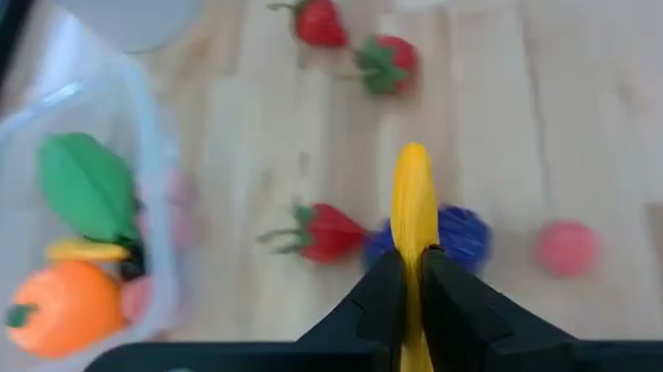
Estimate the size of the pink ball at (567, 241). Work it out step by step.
Physical size ≈ 2.5 cm
Edges: (567, 221), (567, 276)
Apparent size = 276 − 221 = 55 px
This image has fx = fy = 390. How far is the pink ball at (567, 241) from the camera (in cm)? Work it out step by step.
Distance from the camera = focal length × physical size ÷ apparent size = 390 × 2.5 ÷ 55 = 17.7 cm
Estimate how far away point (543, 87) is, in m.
0.219
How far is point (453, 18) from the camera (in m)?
0.248
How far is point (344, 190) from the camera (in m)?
0.230
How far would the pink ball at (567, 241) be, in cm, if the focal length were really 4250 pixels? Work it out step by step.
Distance from the camera = focal length × physical size ÷ apparent size = 4250 × 2.5 ÷ 55 = 193.2 cm
